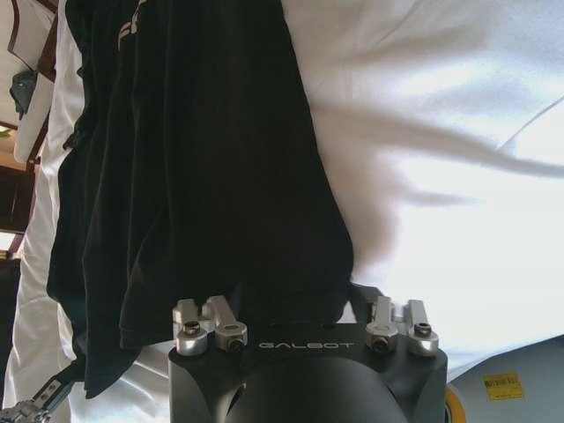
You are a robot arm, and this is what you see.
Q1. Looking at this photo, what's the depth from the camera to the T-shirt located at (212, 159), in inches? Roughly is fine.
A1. 11 inches

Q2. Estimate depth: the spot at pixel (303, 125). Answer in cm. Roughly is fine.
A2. 23 centimetres

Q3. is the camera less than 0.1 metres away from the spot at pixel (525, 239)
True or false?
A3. false

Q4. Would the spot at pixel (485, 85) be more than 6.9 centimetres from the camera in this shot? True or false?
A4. true

